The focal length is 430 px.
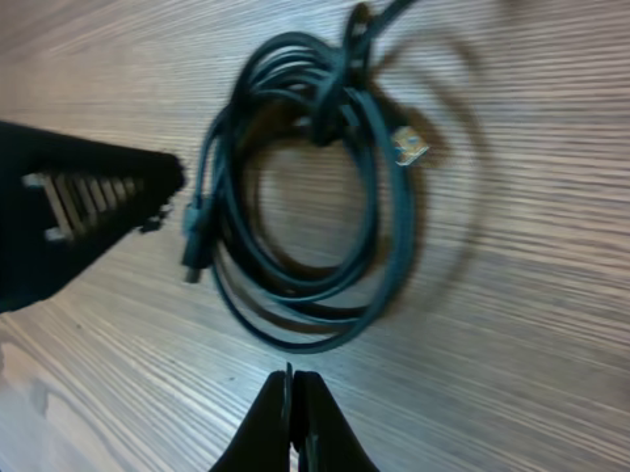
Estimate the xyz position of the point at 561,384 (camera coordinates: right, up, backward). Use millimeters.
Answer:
(93, -56, -164)

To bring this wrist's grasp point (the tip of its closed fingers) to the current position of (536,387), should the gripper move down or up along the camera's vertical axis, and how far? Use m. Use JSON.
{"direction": "down", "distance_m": 0.025}

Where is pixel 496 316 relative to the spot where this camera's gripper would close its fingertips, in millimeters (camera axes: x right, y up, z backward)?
(78, 2, -81)

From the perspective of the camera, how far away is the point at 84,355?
0.378 meters

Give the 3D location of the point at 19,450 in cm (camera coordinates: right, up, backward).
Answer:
(-35.6, -25.8, -49.3)

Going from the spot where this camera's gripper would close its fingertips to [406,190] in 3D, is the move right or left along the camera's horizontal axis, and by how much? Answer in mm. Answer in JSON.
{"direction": "right", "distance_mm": 43}

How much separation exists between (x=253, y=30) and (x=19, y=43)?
335 mm

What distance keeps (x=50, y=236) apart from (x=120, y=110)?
203mm

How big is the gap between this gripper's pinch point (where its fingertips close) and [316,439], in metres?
0.033

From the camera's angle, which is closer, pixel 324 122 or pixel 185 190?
pixel 324 122

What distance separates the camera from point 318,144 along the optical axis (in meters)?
0.208

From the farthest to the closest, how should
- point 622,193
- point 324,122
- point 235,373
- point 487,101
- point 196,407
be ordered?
point 196,407
point 235,373
point 324,122
point 487,101
point 622,193

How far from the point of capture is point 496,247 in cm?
17.3

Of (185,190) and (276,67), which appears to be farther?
(185,190)

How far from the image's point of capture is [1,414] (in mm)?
518

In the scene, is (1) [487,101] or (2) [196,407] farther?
(2) [196,407]

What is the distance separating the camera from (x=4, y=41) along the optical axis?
0.438 meters

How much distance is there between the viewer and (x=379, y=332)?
0.676ft

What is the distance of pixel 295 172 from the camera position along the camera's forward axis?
0.746 feet

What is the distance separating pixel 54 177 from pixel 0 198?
0.77 inches

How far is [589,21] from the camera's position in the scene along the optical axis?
0.151 metres

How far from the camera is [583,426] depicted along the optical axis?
161 mm

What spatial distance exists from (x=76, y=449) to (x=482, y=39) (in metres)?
0.474

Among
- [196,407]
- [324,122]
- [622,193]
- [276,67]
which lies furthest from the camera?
[196,407]

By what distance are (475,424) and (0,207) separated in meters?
0.202

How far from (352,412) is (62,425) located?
1.165 ft

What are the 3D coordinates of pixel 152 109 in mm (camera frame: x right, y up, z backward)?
(-115, 90, -296)
